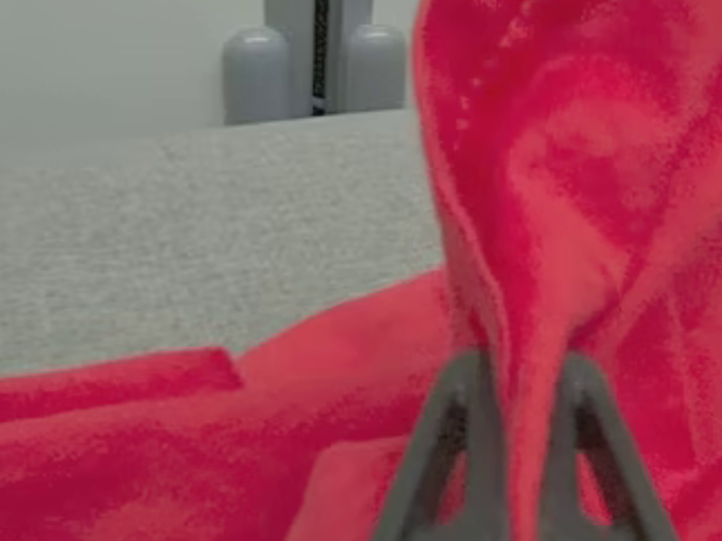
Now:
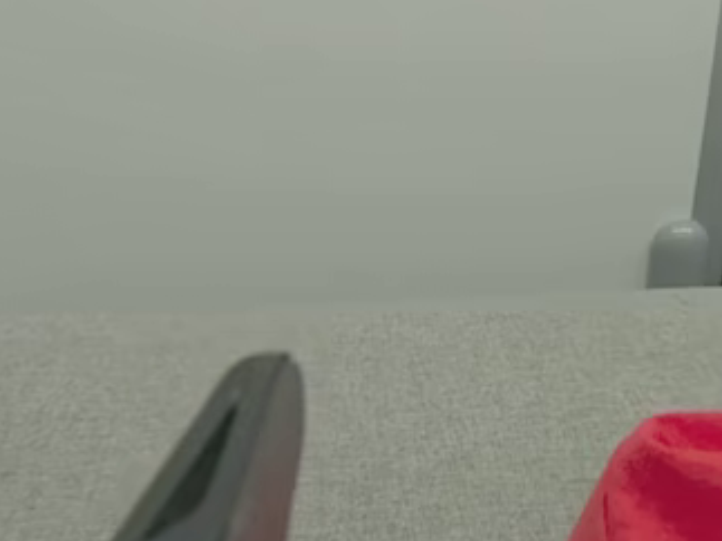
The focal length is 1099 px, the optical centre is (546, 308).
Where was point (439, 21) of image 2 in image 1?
out of view
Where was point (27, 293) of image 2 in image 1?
out of view
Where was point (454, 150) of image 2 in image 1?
out of view
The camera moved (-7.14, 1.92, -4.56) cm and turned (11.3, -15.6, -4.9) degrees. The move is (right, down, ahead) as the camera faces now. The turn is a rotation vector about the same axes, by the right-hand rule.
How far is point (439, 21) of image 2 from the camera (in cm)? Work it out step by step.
Match in image 1: out of view, so can't triangulate
Estimated depth ≈ 64.4 cm
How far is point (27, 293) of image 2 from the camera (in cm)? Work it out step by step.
Match in image 1: out of view, so can't triangulate
Estimated depth ≈ 69.4 cm
